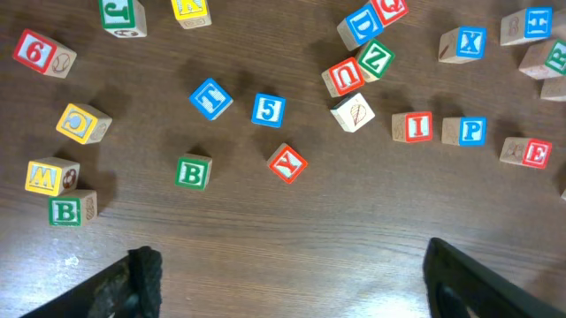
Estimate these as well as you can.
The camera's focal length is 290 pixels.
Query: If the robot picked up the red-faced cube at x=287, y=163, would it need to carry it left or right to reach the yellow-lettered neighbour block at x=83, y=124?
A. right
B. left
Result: B
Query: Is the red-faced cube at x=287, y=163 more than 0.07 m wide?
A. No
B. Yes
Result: A
